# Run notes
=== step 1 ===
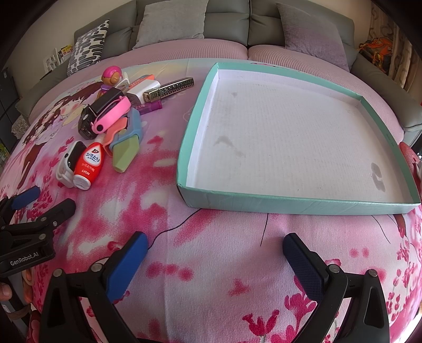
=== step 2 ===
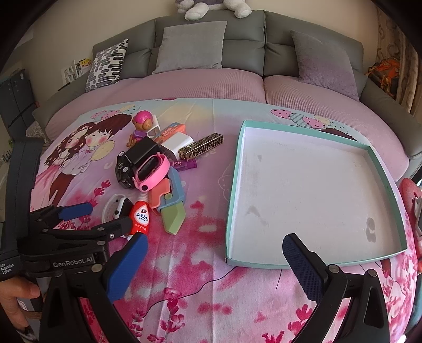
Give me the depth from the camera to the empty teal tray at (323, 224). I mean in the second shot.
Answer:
It's about 0.17 m away.
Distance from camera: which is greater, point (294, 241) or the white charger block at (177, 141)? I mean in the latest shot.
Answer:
the white charger block at (177, 141)
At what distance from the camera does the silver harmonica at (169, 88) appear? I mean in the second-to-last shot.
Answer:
Around 0.19 m.
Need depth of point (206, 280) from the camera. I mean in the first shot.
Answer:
It's roughly 0.09 m from the lens.
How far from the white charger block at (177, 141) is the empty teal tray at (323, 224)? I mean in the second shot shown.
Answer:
Roughly 0.25 m in a straight line.
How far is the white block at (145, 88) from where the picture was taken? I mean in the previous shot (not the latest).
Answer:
It's about 0.19 m away.
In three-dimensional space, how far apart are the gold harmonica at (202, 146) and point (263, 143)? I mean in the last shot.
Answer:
Roughly 0.11 m.
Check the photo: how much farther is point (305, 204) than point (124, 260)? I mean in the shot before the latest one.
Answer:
0.02 m farther.
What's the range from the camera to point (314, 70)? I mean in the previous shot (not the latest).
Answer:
0.34 m, roughly.
